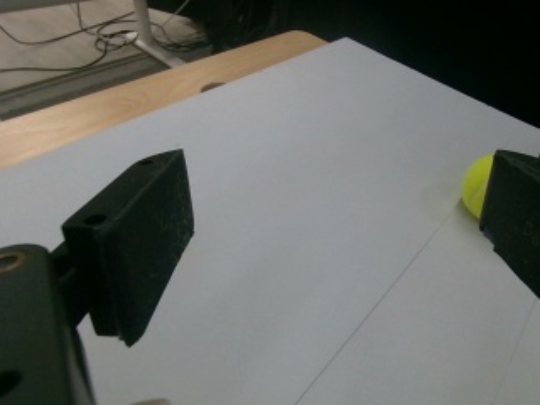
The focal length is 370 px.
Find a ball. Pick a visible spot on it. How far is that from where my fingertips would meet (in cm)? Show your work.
Where the fingertips would meet: at (329, 186), depth ≈ 10.8 cm
Ball: at (475, 181), depth ≈ 31.6 cm
Ahead = object depth - fingertip depth = 31.6 - 10.8 = 20.8 cm
Right of the fingertips ≈ 13.5 cm
Down from the fingertips ≈ -1.4 cm
Distance = √(ahead² + right² + down²) = √(20.8² + 13.5² + (-1.4)²) = 24.8 cm
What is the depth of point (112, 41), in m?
1.891
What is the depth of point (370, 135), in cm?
41.6
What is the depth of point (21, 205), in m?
0.280
